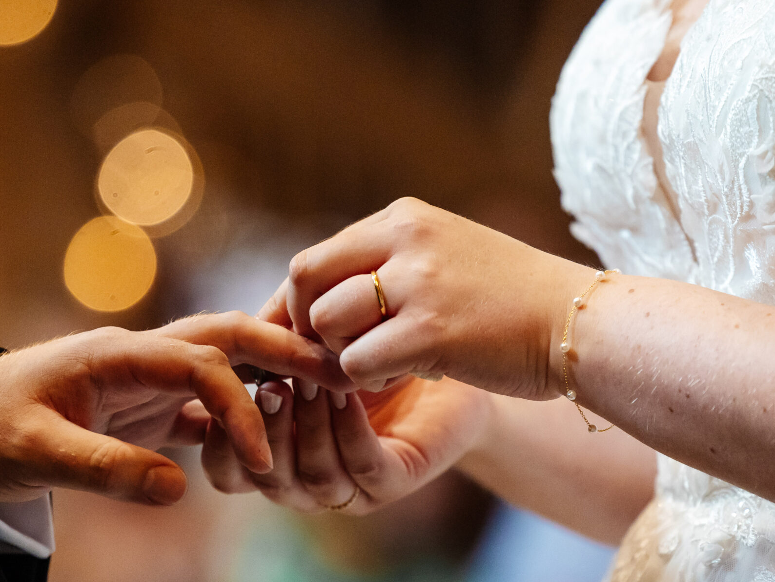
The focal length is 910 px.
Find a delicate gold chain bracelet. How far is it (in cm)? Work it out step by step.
Position in the image: (568, 346)
Edge pixels: (589, 431), (596, 271)
Size in pixels = sqrt((596 - 589)**2 + (431 - 271)**2) = 160 px
True size ~ 6.3 cm
Depth = focal length * true size / size in pixels = 910 * 6.3 / 160 = 35.8 cm
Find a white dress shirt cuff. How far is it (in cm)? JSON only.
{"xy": [18, 525], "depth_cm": 47.0}
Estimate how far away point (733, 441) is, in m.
0.328
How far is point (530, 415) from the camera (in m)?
0.575
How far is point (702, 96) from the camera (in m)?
0.378
